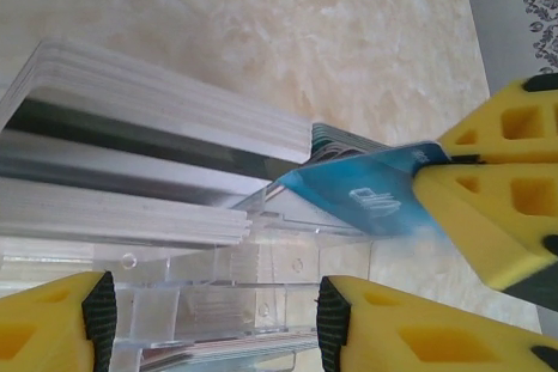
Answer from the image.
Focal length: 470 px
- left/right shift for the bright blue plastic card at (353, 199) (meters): right 0.05
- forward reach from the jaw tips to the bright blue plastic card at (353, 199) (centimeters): 7
